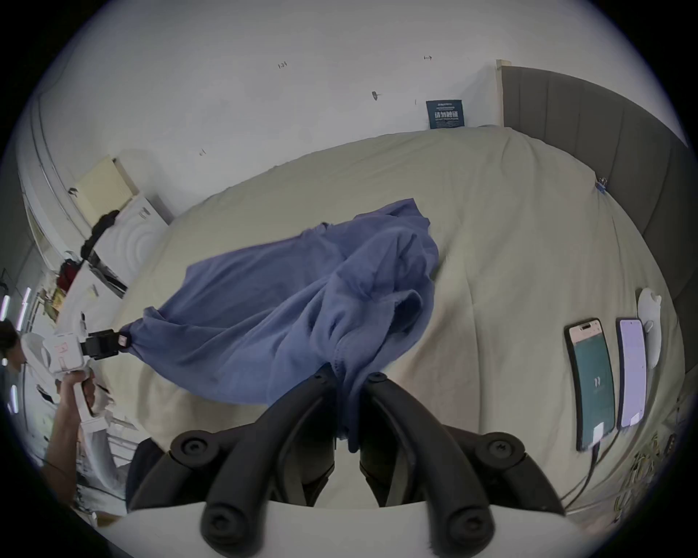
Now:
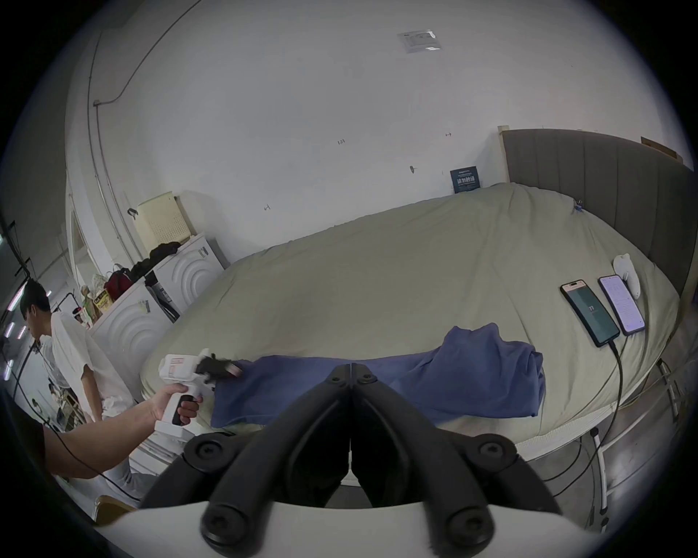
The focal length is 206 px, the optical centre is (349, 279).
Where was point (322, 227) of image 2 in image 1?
[264, 169]
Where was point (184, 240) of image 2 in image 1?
[124, 205]
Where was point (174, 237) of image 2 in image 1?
[115, 205]
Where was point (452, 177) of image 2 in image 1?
[428, 108]
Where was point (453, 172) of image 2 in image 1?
[429, 103]
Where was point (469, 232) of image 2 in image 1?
[435, 188]
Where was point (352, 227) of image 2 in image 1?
[291, 169]
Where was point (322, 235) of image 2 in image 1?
[257, 180]
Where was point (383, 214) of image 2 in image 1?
[331, 151]
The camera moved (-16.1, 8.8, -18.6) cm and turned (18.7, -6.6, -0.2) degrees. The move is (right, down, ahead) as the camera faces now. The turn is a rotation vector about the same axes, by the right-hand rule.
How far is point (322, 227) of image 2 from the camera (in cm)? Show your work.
Same point in image 1: (264, 169)
Lens distortion: too large to triangulate
Depth ≈ 133.8 cm
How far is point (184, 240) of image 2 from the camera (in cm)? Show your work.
Same point in image 1: (124, 205)
Lens distortion: too large to triangulate
Depth ≈ 135.8 cm
